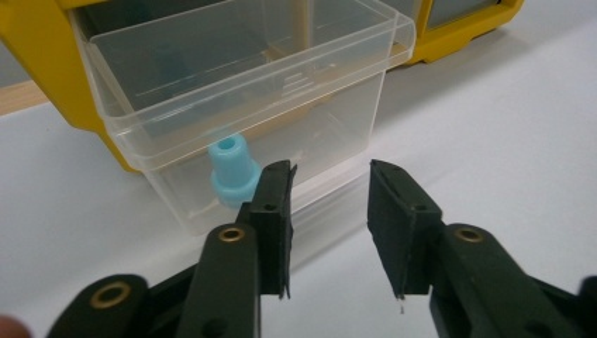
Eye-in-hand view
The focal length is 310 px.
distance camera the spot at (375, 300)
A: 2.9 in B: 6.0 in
B
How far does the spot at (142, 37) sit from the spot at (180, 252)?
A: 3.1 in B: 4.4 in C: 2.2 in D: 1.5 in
B
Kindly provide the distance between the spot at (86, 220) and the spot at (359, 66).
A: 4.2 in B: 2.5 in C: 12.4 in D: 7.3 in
D
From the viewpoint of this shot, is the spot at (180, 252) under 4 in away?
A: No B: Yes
A
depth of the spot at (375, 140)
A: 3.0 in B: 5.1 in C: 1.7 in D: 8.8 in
D
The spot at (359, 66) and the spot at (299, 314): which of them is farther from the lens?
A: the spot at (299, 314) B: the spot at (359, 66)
A
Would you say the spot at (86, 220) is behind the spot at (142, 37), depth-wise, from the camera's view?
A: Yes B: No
A
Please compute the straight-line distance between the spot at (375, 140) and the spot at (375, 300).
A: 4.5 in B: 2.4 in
A
